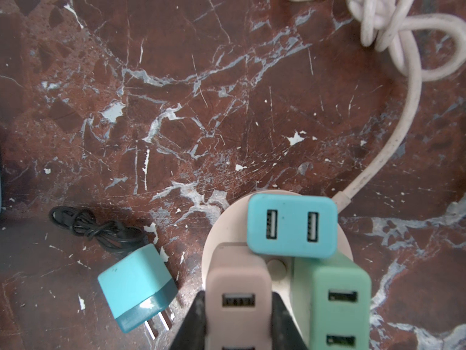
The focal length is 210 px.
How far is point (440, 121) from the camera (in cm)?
15.7
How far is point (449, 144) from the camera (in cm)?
15.6
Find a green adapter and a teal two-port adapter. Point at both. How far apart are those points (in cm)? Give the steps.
Green adapter: pixel (331, 284), depth ≈ 8.7 cm
Teal two-port adapter: pixel (292, 223), depth ≈ 9.2 cm
Gap across the image ≈ 2.8 cm
Depth gap = 9.2 - 8.7 = 0.5 cm
Total distance = √(gap across the image² + depth gap²) = √(2.8² + 0.5²) = 2.8 cm
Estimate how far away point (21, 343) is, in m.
0.183
